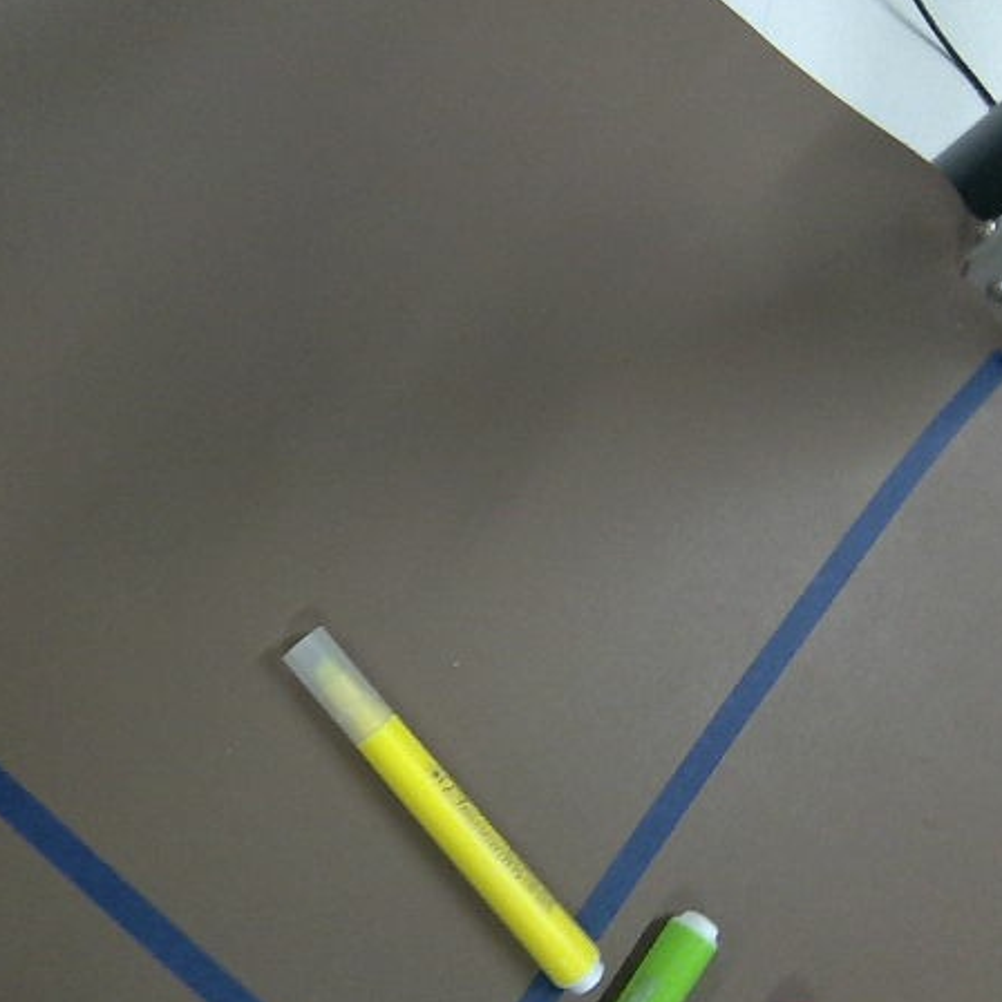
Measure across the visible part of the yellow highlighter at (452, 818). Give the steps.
Real size ~ 13.8 cm
Edge pixels: (302, 638), (593, 987)
Size in the image = sqrt((593 - 302)**2 + (987 - 638)**2) = 454 px
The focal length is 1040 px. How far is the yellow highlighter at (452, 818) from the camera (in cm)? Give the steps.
Depth = focal length * real size / size in the image = 1040 * 13.8 / 454 = 31.6 cm
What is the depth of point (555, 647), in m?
0.340
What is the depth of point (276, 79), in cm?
37.4
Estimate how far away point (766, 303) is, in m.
0.389
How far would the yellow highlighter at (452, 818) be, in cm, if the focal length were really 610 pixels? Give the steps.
Depth = focal length * real size / size in the image = 610 * 13.8 / 454 = 18.5 cm
